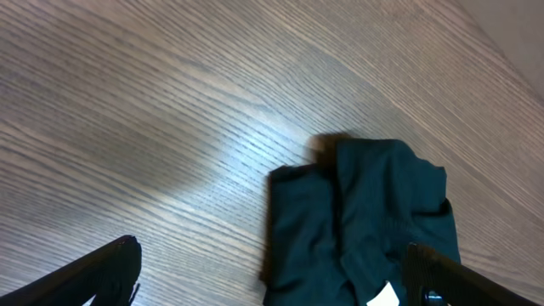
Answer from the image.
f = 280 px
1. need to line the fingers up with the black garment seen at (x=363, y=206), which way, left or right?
right
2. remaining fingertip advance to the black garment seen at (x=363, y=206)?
approx. 5.7 inches
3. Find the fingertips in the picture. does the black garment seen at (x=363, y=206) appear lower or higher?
higher
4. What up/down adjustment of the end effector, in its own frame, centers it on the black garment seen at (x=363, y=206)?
down: 3.5 inches
